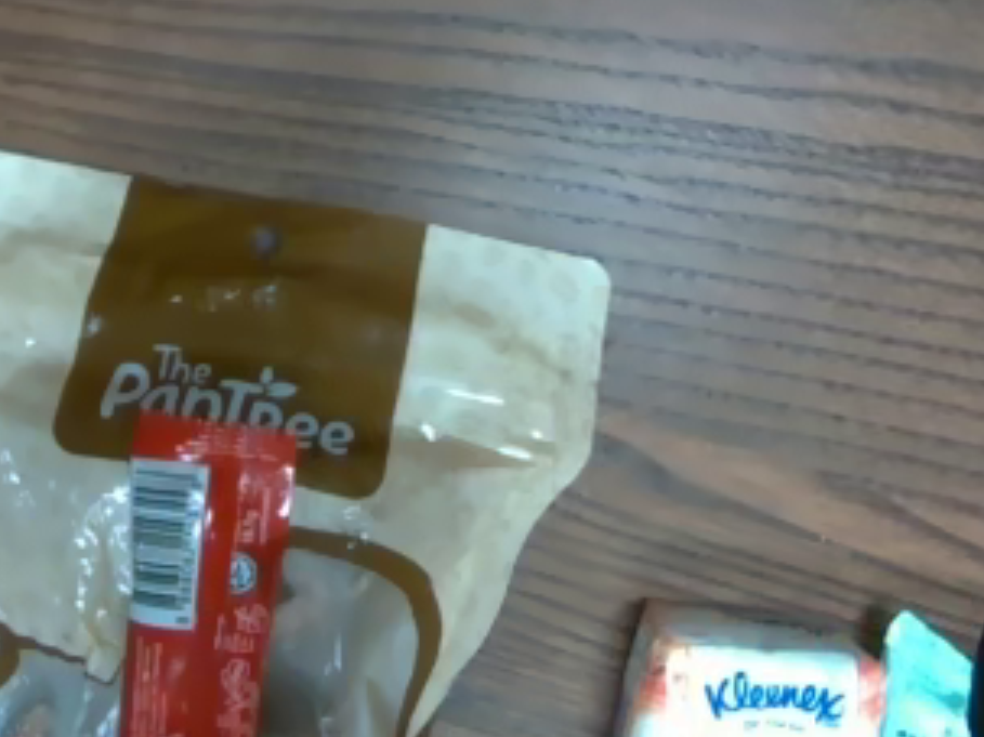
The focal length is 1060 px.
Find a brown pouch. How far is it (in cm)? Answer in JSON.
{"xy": [254, 339], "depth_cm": 22.7}
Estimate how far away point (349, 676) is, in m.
0.224
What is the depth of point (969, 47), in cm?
24.8
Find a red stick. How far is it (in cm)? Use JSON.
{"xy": [199, 631], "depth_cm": 20.9}
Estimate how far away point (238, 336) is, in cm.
22.7
